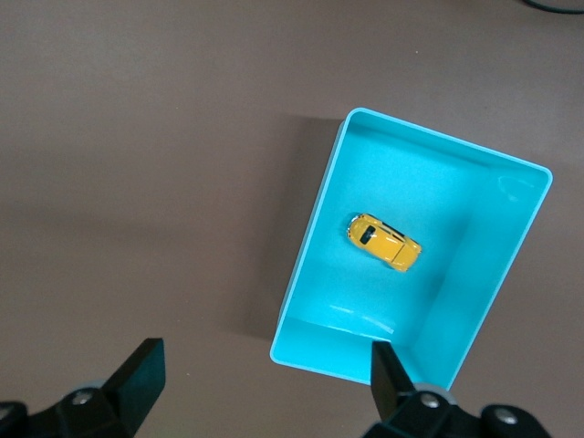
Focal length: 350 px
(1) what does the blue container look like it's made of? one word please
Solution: plastic
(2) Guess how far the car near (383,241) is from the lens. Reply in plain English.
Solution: By my estimate, the car near (383,241) is 18.5 in from the camera.
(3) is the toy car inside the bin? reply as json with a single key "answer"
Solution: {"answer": "yes"}
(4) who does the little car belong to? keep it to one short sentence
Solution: i can't tell who owns it from the photo.
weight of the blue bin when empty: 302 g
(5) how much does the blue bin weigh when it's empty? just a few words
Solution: 302 g when empty
